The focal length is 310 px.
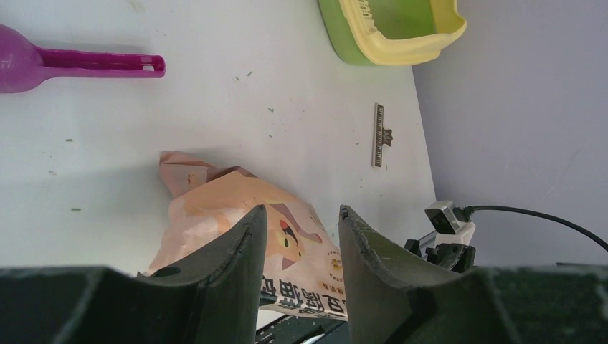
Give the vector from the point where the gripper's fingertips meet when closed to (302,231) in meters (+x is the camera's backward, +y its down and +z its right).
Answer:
(-0.218, 0.051, -0.002)

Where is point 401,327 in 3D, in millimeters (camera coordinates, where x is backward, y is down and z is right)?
(-57, 29, 18)

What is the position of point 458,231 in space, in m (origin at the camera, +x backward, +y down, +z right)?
(-0.402, 0.076, 0.201)

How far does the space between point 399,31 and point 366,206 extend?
0.448 metres

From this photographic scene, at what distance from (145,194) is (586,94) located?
836mm

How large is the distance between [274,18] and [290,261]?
41.3 cm

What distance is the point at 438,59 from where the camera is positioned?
2.746 ft

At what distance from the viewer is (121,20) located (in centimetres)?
36.1

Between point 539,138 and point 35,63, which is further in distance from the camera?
point 539,138

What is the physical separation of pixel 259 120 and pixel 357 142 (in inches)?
9.31

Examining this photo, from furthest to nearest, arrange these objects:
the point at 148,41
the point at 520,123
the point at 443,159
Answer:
the point at 443,159
the point at 520,123
the point at 148,41

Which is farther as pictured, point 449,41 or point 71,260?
point 449,41

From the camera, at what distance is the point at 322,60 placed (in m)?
0.593

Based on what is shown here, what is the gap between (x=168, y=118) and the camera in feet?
1.259

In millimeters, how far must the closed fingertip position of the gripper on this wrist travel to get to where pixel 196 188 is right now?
221

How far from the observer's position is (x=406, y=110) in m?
0.780

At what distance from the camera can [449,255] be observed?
0.365 m

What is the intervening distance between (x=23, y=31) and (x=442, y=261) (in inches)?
20.13

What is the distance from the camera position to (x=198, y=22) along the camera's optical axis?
1.401 ft

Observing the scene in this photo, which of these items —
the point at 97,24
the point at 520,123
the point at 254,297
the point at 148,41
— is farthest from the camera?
the point at 520,123

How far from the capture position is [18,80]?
0.276 metres

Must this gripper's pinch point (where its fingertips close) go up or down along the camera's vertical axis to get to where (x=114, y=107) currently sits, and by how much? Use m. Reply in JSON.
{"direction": "up", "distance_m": 0.091}

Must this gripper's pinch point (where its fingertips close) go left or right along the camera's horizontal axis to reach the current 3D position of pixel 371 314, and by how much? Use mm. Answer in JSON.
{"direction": "right", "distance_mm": 18}

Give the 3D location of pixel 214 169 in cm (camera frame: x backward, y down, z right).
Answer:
(-37.4, -0.4, -11.1)

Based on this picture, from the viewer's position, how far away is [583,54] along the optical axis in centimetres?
62.7

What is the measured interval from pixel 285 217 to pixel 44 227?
237 mm

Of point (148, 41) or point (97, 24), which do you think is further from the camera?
point (148, 41)
